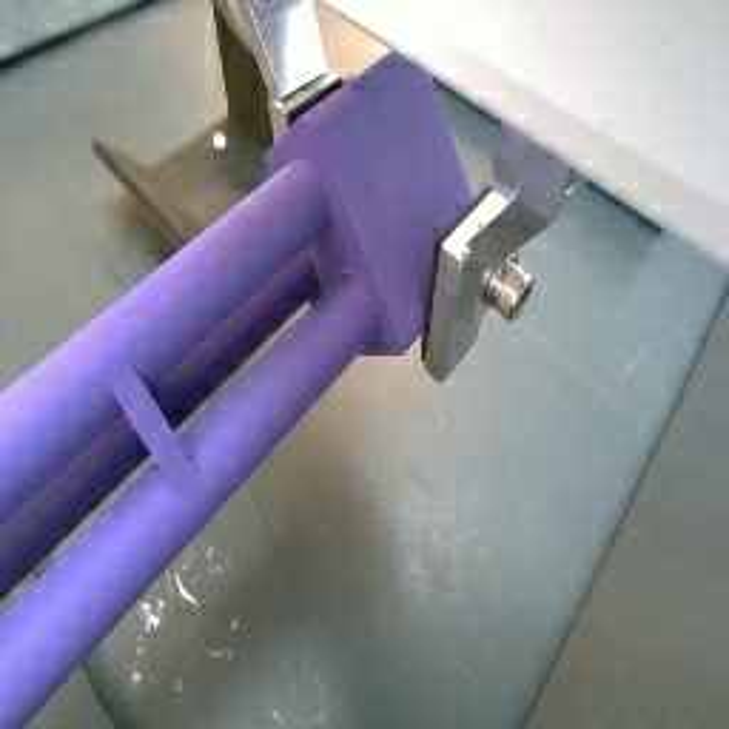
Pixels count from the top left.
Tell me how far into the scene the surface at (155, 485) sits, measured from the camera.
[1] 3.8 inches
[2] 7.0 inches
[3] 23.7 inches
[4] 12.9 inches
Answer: [1]
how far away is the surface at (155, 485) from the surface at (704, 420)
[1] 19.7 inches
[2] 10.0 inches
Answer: [2]
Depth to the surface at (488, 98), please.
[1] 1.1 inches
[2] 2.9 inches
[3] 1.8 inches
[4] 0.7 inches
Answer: [2]
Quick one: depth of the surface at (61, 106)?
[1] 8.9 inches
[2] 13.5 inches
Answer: [2]
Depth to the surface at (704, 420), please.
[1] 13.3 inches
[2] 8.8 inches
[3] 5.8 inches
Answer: [2]
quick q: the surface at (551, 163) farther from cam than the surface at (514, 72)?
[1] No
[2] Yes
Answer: [2]
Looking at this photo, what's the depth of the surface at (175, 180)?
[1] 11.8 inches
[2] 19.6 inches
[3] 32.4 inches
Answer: [1]
